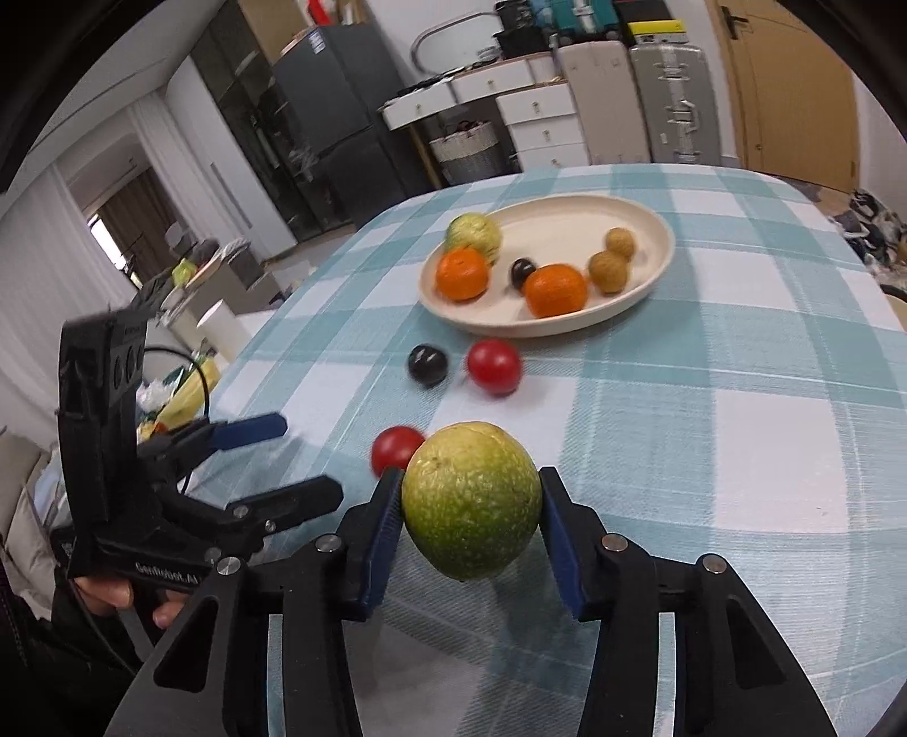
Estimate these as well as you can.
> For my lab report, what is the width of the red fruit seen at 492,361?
0.032 meters
